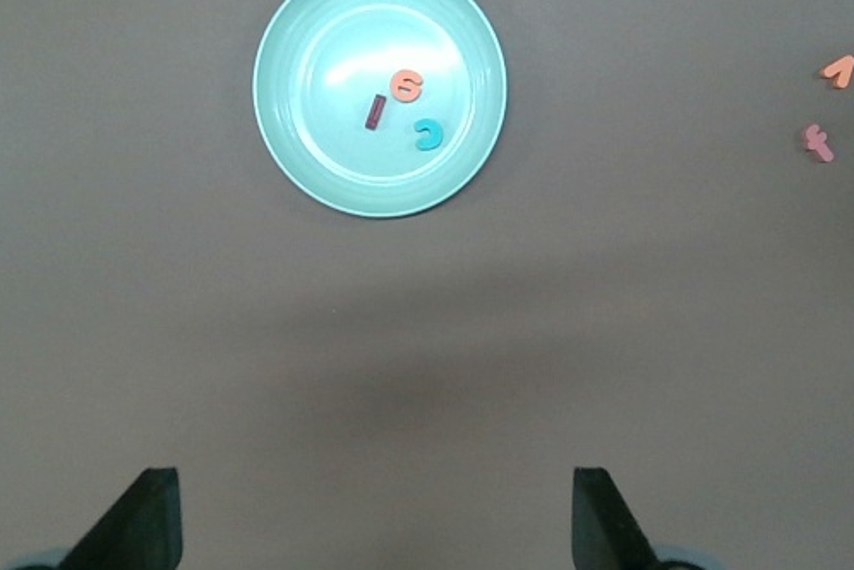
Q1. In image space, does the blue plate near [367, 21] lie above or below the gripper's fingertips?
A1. above

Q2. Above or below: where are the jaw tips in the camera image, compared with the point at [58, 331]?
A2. below

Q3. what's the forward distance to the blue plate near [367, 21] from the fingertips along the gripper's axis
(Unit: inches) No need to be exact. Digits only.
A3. 15

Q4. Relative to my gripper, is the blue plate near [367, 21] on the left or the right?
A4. left

